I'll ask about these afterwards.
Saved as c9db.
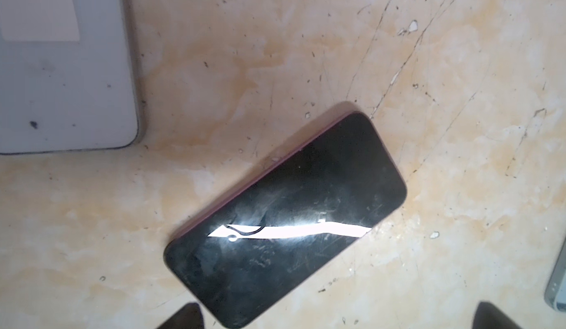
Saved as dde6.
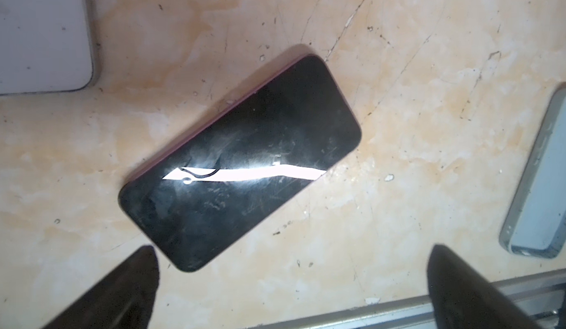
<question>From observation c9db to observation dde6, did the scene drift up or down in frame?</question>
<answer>up</answer>
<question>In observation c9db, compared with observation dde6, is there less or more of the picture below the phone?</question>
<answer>less</answer>
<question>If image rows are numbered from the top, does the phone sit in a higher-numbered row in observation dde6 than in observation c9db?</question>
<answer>no</answer>
